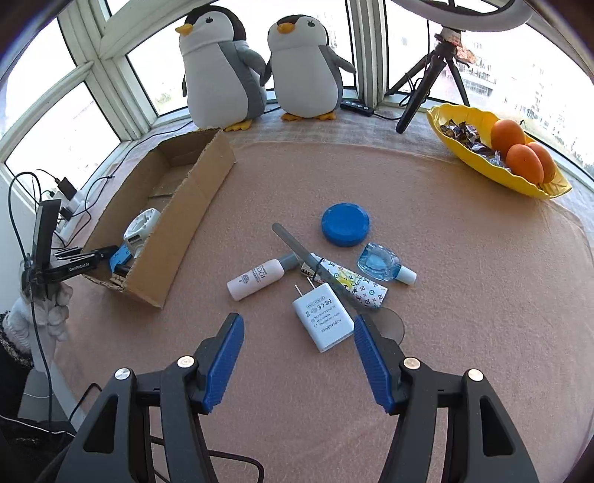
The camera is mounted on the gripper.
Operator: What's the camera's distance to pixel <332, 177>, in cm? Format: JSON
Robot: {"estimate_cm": 28.5}
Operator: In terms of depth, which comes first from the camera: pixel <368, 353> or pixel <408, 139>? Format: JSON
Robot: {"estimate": "pixel <368, 353>"}
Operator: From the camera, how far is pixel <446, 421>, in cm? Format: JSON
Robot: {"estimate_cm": 13.0}
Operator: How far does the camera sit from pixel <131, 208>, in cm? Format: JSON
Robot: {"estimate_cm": 31.1}
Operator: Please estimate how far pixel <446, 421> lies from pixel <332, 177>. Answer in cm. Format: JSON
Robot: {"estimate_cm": 30.4}
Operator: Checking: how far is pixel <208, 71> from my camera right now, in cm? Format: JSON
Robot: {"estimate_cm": 30.1}
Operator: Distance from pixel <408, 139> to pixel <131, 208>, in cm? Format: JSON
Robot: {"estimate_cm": 47.9}
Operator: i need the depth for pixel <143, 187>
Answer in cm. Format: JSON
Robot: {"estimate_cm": 32.9}
